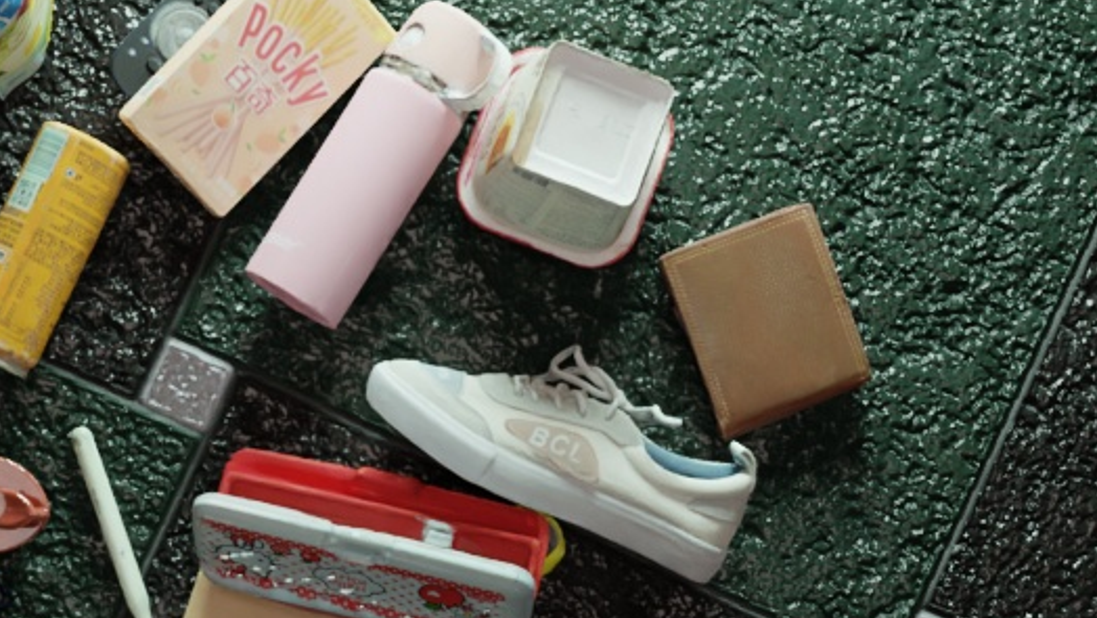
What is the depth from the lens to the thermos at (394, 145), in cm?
114.6
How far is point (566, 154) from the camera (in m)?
1.07
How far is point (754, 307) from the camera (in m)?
1.17
